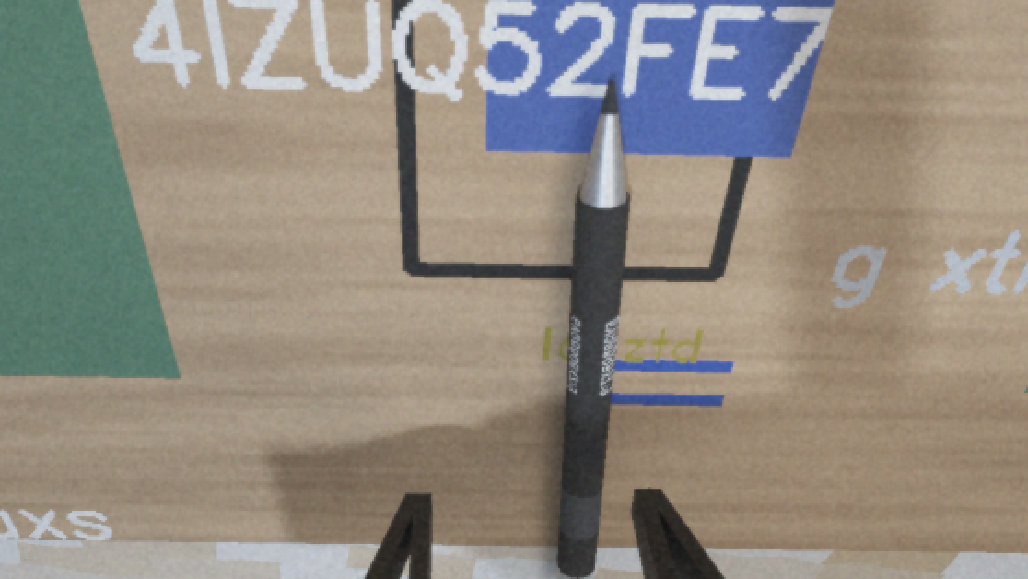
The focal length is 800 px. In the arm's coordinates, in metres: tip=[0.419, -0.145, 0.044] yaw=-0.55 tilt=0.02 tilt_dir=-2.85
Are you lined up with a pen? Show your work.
Pen: pixel (592, 353)
Going straight down, the gripper lands at: (527, 425)
Gap right in the image ~ 0.010 m
Gap up in the image ~ 0.025 m
Image right, in the arm's axes = (cos(yaw), sin(yaw)) = (cos(-0.55), sin(-0.55)) = (0.853, -0.523)
Image up, in the arm's axes = (-sin(yaw), cos(yaw)) = (0.523, 0.853)
Move = gap right * image right + gap up * image up = 0.010 * (0.853, -0.523) + 0.025 * (0.523, 0.853) = (0.022, 0.016) m
New position = tip + move = (0.419, -0.145) + (0.022, 0.016) = (0.441, -0.129) m
Length of the move = sqrt(0.022**2 + 0.016**2) = 0.027 m
Lined up (within 0.02 m)? 0.027 >= 0.02, so no
